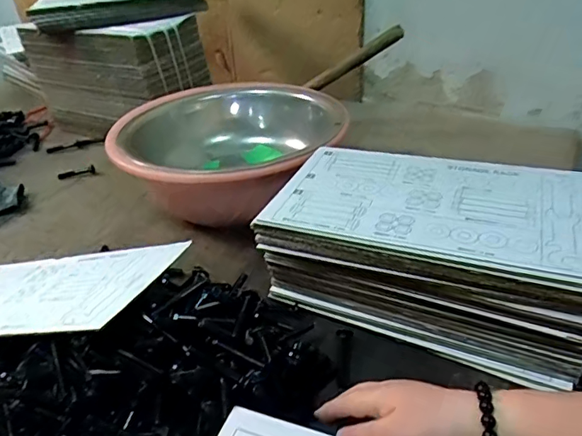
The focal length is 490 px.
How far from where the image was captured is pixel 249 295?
1.771 feet

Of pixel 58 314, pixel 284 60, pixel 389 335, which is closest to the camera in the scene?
pixel 58 314

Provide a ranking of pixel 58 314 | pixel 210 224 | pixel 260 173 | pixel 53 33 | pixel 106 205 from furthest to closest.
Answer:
pixel 53 33, pixel 106 205, pixel 210 224, pixel 260 173, pixel 58 314

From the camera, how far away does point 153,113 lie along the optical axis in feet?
2.610

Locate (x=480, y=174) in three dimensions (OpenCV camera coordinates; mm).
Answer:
(221, -50, 571)

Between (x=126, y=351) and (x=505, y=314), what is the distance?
0.361 meters

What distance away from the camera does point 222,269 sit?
0.693 meters

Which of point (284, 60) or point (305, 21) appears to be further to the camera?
point (284, 60)

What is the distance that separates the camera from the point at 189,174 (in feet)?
2.112

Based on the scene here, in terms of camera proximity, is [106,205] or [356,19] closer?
[106,205]

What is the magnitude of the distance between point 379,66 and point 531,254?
77.4 cm

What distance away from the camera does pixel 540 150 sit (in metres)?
1.056

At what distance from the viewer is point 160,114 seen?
0.804 meters

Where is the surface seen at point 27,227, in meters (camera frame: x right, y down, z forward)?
(-0.431, 0.016, 0.801)

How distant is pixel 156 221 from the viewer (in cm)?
78.5

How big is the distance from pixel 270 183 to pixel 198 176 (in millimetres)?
96

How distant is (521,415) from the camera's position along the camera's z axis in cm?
33.7

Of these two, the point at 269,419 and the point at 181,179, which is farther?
the point at 181,179

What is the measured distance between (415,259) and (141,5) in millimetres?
864

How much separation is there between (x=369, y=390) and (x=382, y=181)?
26.0cm

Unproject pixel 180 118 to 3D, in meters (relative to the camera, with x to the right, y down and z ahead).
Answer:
(-0.188, -0.168, 0.832)

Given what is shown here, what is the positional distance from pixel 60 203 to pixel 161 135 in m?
0.225

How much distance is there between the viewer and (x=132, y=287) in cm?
51.7
